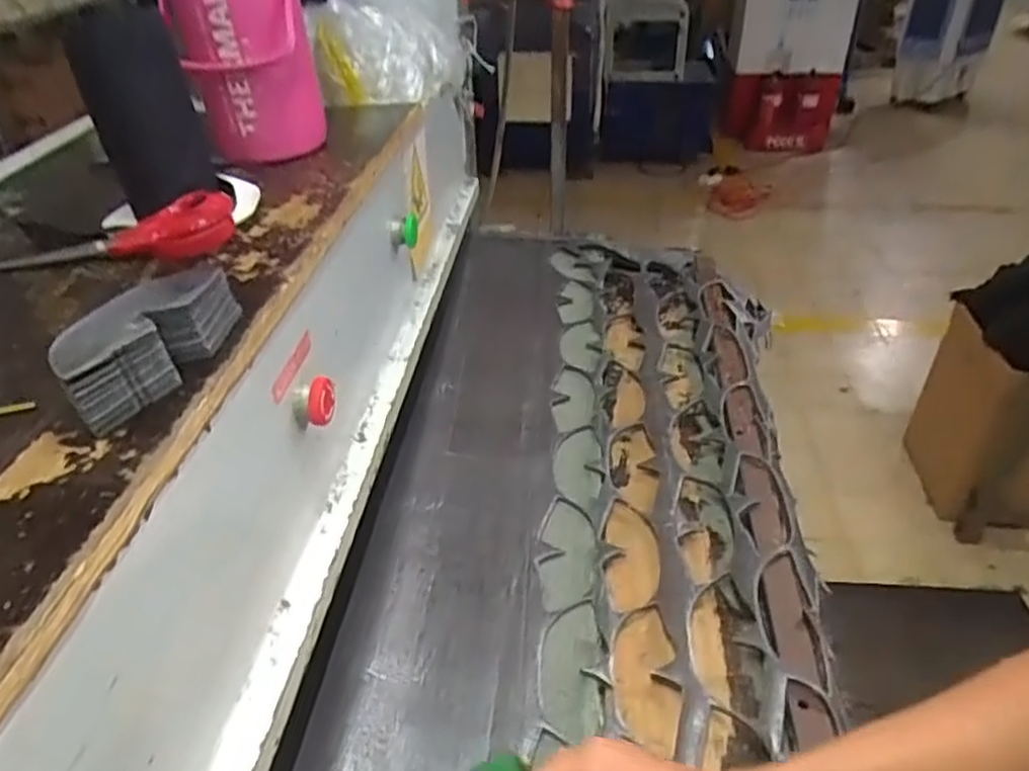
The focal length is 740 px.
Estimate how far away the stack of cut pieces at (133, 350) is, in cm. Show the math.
Opposite edges: (65, 394), (229, 284)
True size ≈ 12.3 cm
Apparent size = sqrt((229 - 65)^2 + (394 - 284)^2) = 197 px
Distance from the camera = focal length * true size / apparent size = 740 * 12.3 / 197 = 46.2 cm
